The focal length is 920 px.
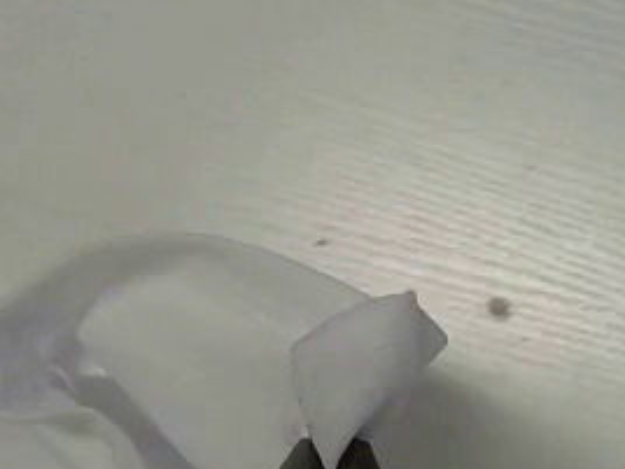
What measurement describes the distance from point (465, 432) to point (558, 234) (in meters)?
0.062

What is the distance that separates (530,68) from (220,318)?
11.5 centimetres

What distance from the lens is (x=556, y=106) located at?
263 millimetres

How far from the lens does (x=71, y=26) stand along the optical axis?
1.008 feet

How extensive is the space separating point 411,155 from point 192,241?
0.234 ft

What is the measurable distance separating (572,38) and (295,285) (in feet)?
0.349

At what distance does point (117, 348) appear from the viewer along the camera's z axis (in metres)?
0.272

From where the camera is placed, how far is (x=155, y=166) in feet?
0.957

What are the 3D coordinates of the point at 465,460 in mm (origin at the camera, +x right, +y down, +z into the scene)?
(43, 64, 251)

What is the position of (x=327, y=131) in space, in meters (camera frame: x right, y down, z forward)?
(0.005, -0.030, 0.279)

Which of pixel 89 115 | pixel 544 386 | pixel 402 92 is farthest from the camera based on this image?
pixel 89 115

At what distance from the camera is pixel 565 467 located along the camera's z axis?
0.801ft

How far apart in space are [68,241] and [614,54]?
0.173 metres

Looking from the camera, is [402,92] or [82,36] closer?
[402,92]

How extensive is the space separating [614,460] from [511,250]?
65mm

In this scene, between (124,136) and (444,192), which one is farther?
(124,136)

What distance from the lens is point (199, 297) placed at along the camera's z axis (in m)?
0.274

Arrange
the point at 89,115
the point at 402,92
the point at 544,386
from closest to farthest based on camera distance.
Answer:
the point at 544,386 < the point at 402,92 < the point at 89,115

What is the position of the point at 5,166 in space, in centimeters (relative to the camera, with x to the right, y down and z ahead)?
(-9.8, -2.1, 30.5)

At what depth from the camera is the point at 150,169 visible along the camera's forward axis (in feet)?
0.957

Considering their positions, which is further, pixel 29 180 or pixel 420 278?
pixel 29 180

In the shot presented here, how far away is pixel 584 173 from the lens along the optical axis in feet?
0.845

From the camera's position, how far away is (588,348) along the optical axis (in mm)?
248
